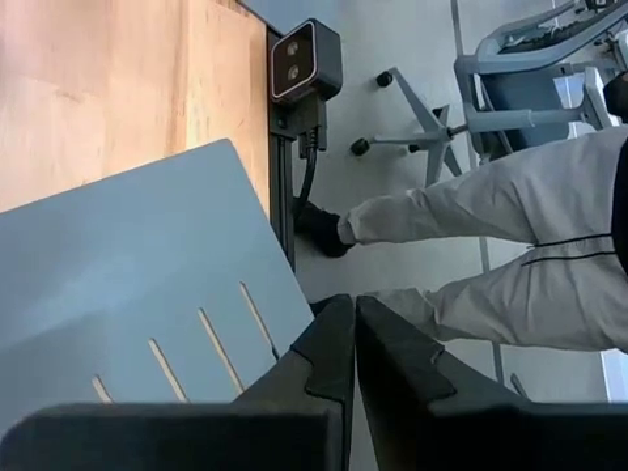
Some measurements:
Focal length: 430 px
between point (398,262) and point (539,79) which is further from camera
point (398,262)

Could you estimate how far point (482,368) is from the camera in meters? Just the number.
2.0

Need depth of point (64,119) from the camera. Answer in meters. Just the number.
0.2

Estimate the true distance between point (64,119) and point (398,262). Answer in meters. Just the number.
1.5

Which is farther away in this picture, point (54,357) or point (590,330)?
point (590,330)

